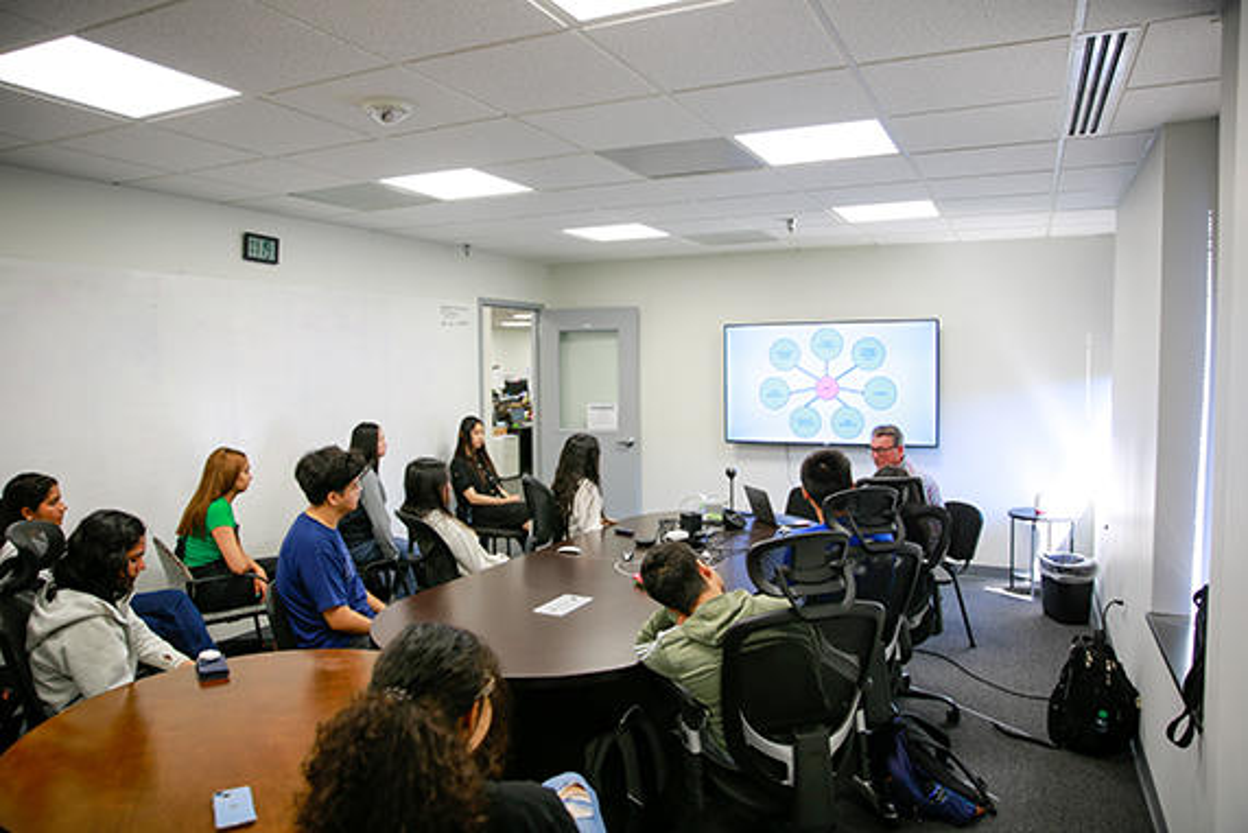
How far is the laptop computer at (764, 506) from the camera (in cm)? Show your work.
Edge pixels: (749, 506), (814, 507)
Real size ≈ 36.5 cm
Size in the image = √((814 − 749)² + (507 − 506)²) = 65 px
Focal length ≈ 810 px
Distance from the camera = focal length × real size ÷ size in the image = 810 × 36.5 ÷ 65 = 454.8 cm
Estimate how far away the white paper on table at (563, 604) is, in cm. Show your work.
Edge pixels: (533, 611), (592, 597)
Real size ≈ 21.9 cm
Size in the image = √((592 − 533)² + (611 − 597)²) = 61 px
Distance from the camera = focal length × real size ÷ size in the image = 810 × 21.9 ÷ 61 = 290.8 cm
